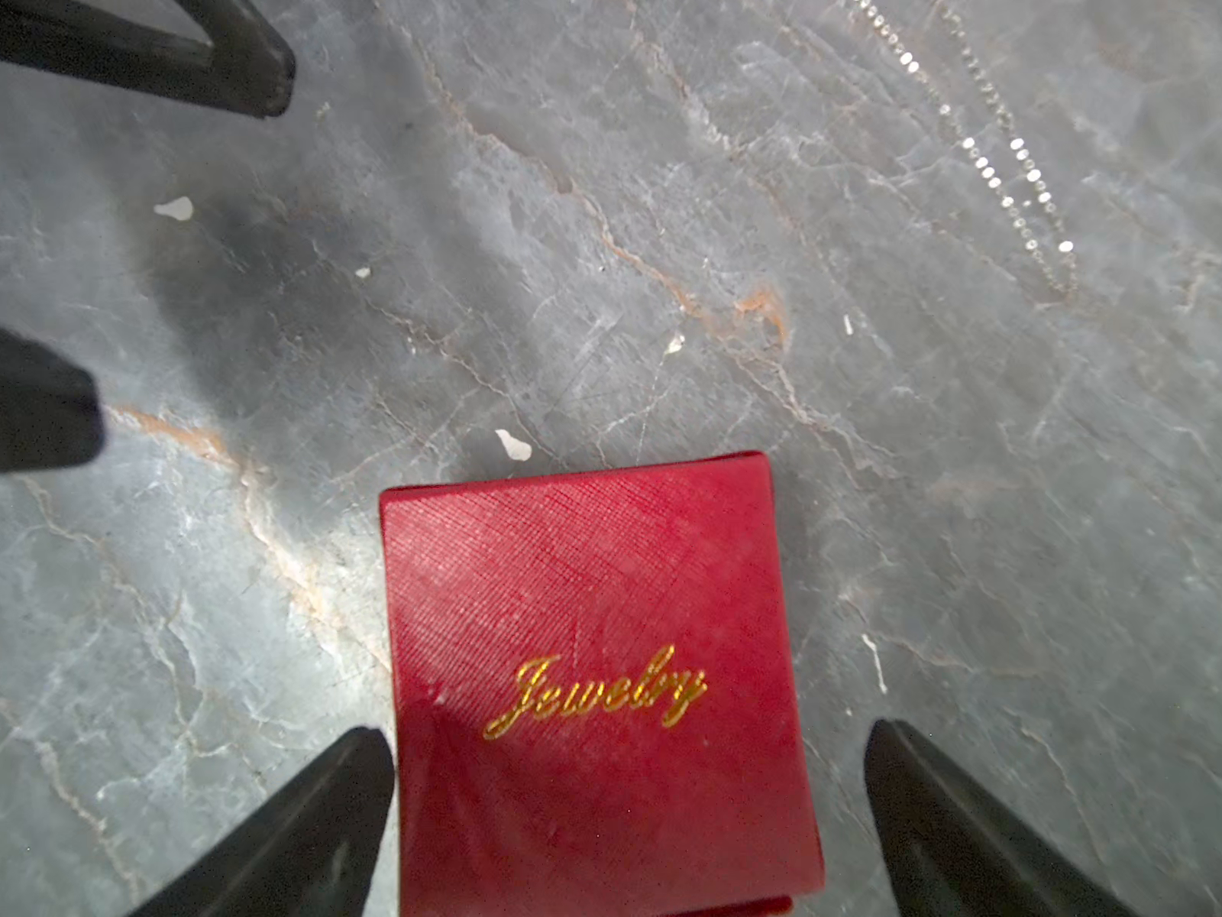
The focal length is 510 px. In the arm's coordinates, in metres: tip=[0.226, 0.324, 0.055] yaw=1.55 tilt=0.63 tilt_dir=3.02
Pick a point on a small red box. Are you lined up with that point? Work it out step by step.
Small red box: at (599, 682)
Going straight down, the gripper lands at: (627, 732)
Error right in the image: about -0.006 m
Error up in the image: about 0.010 m
Image right, in the arm's axes = (cos(yaw), sin(yaw)) = (cos(1.55), sin(1.55)) = (0.021, 1.000)
Image up, in the arm's axes = (-sin(yaw), cos(yaw)) = (-1.000, 0.021)
Move = error right * image right + error up * image up = -0.006 * (0.021, 1.000) + 0.010 * (-1.000, 0.021) = (-0.010, -0.006) m
Goal = tip + move = (0.226, 0.324) + (-0.010, -0.006) = (0.216, 0.318) m
Distance to move = sqrt((-0.010)^2 + (-0.006)^2) = 0.012 m
Lined up (within 0.02 m)? 0.012 < 0.02, so yes
